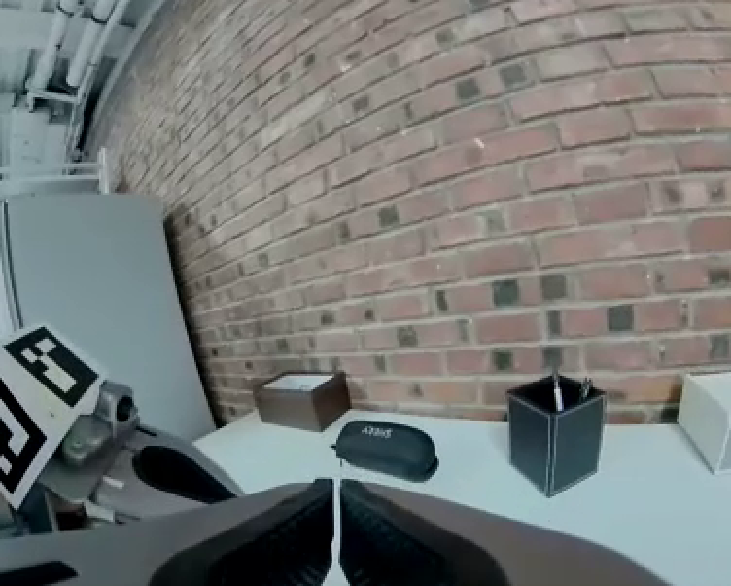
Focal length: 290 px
point <286, 76> z distance from camera:
0.633 m
point <166, 335> z distance from camera:
0.825 m
point <212, 217> z distance from camera:
0.838 m
